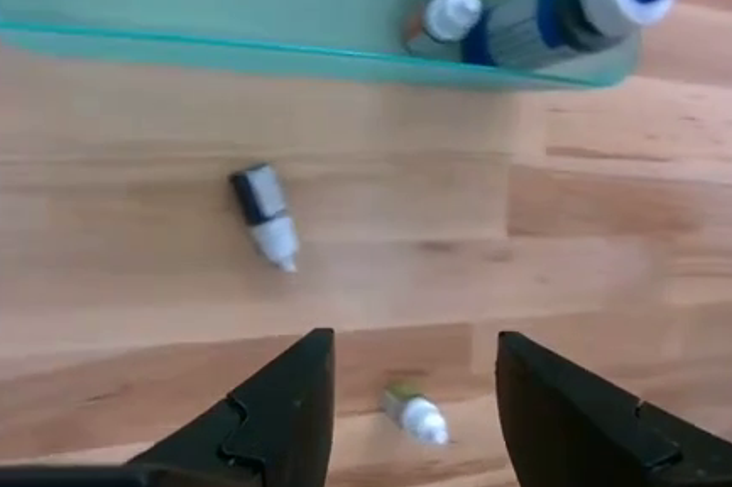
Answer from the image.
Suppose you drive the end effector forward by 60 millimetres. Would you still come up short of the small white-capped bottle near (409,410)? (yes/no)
yes
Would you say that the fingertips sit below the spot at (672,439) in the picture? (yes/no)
no
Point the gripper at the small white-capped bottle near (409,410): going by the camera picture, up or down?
down
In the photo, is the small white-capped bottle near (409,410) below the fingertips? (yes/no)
yes
